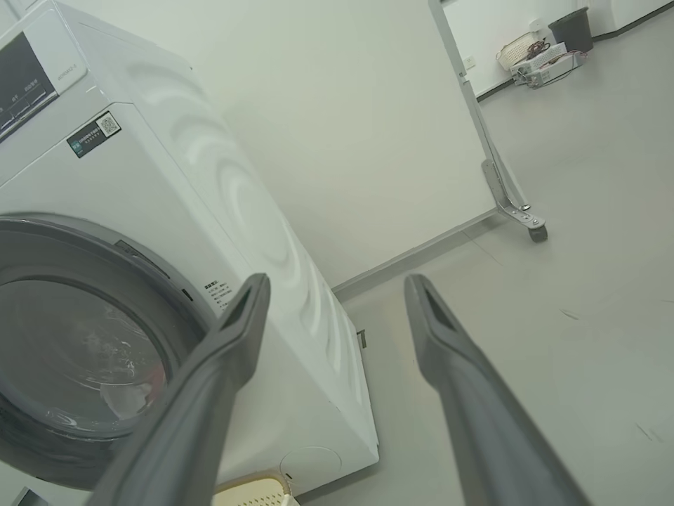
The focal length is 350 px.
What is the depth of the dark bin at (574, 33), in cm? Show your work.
True span ≈ 23.2 cm
Edge pixels: (558, 42), (589, 27)
Span in the image = √((589 - 558)² + (42 - 27)²) = 34 px
Distance from the camera = focal length · true span / span in the image = 350 · 23.2 / 34 = 238.8 cm
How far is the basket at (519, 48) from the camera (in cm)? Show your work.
True span ≈ 31.8 cm
Edge pixels: (500, 63), (535, 36)
Span in the image = √((535 - 500)² + (63 - 36)²) = 44 px
Distance from the camera = focal length · true span / span in the image = 350 · 31.8 / 44 = 253.0 cm
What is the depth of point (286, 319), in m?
0.537
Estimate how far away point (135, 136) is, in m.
0.383
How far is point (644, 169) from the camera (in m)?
0.984
